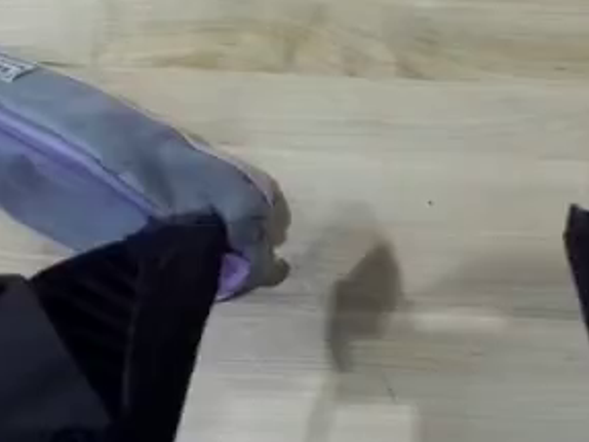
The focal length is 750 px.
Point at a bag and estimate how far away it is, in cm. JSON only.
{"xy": [79, 163], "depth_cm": 34.4}
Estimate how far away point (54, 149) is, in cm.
34.4
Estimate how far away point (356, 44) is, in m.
0.454
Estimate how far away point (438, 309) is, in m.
0.423
